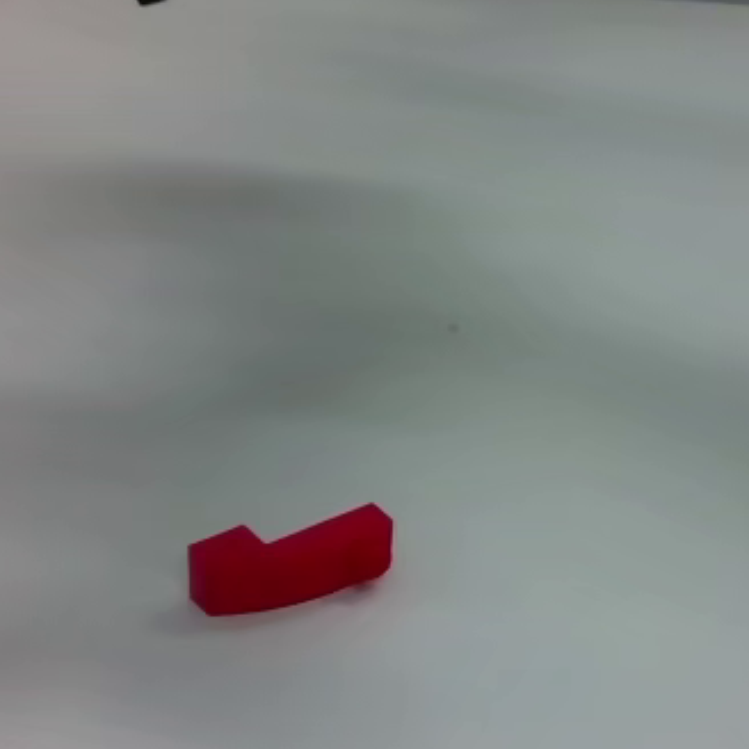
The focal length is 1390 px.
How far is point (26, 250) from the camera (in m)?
0.481
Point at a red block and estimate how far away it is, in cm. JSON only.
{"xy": [245, 574], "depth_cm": 32.1}
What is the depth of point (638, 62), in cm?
68.7
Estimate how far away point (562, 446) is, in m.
0.393
